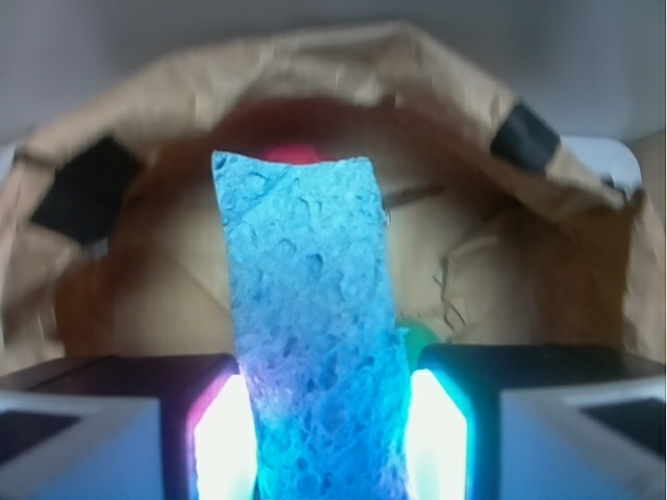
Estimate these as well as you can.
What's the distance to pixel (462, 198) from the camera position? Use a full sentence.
Pixel (462, 198) has a depth from the camera of 21.0 centimetres.
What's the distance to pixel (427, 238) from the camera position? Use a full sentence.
Pixel (427, 238) has a depth from the camera of 20.8 centimetres.
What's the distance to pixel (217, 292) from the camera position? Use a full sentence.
Pixel (217, 292) has a depth from the camera of 19.9 centimetres.
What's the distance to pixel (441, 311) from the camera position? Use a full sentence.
Pixel (441, 311) has a depth from the camera of 20.4 centimetres.
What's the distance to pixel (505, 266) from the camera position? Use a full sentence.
Pixel (505, 266) has a depth from the camera of 20.6 centimetres.
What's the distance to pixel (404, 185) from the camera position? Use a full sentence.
Pixel (404, 185) has a depth from the camera of 20.9 centimetres.
